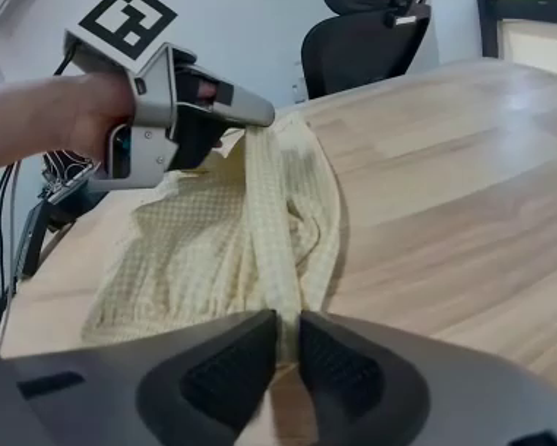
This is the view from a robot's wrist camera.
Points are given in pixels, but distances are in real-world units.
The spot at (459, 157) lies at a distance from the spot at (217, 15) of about 192.9 cm.
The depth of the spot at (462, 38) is 54.1 cm.
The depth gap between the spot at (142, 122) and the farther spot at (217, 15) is 107.7 cm.
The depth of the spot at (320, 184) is 17.5 cm.
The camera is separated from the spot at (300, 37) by 134.2 cm.
